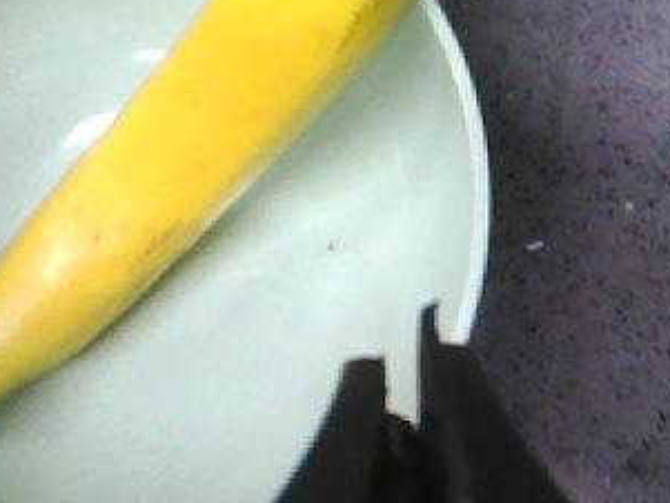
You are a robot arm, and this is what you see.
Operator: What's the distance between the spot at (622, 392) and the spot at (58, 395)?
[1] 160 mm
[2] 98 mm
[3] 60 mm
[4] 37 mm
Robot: 1
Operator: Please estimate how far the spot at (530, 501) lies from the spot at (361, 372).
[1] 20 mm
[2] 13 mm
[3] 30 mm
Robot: 3
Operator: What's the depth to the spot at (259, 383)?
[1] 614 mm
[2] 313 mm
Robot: 2
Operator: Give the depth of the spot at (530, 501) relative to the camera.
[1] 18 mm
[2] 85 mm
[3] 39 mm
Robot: 2
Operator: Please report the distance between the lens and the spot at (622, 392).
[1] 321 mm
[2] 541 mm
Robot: 1
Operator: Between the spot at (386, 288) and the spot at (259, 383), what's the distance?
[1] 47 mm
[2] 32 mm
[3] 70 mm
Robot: 1
